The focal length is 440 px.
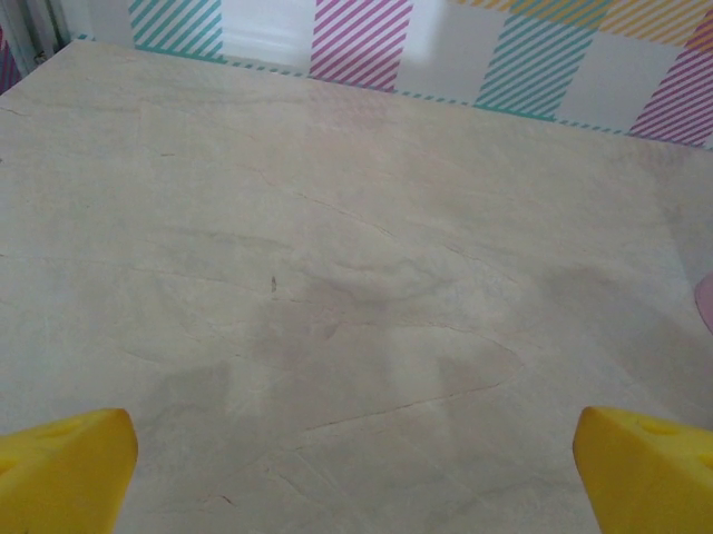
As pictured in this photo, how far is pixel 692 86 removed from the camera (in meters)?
0.439

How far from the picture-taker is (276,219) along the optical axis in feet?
0.893

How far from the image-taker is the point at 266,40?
1.390ft

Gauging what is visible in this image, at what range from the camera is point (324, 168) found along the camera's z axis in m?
0.318

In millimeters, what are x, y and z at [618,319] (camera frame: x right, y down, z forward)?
(161, 31, 260)

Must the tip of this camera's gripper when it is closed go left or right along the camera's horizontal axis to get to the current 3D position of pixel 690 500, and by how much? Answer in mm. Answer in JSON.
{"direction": "right", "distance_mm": 49}

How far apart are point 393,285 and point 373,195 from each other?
3.23 inches

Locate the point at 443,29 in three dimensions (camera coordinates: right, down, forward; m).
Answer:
(0.089, -0.226, 0.410)

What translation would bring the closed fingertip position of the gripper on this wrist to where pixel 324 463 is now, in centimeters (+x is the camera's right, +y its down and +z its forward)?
(-1.1, 4.4, 8.4)

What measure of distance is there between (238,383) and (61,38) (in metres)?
0.422

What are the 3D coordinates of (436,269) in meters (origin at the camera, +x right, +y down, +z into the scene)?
(0.052, 0.001, 0.264)

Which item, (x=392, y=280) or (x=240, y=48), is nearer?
(x=392, y=280)

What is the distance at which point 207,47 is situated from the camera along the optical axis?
1.411ft

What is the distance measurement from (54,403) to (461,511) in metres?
0.169

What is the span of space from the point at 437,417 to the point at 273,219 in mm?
150

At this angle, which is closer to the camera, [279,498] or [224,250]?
[279,498]

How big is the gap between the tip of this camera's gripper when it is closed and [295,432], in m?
0.100

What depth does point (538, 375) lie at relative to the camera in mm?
223

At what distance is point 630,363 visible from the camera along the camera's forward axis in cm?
23.8

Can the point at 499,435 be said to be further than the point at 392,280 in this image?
No

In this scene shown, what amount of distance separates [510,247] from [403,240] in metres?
0.074

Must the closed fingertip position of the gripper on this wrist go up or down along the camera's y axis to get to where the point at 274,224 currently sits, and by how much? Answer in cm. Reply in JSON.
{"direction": "up", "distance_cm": 6.2}

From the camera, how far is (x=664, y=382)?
233mm

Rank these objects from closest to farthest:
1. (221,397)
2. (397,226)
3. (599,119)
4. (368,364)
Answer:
(221,397) < (368,364) < (397,226) < (599,119)

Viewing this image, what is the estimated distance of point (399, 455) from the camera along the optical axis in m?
0.184

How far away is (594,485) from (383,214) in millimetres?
222

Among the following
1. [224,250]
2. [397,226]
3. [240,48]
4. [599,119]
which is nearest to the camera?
[224,250]
